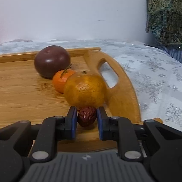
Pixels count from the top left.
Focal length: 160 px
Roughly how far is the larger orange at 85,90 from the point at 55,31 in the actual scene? about 54.1 cm
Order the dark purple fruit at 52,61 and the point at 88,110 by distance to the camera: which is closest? the point at 88,110
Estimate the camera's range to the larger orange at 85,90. about 17.1 cm
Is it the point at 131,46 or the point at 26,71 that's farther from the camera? the point at 131,46
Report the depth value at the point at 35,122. about 17.8 cm
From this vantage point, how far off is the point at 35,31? about 61.2 cm
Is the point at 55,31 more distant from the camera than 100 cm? no
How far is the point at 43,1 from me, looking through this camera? about 55.0 cm
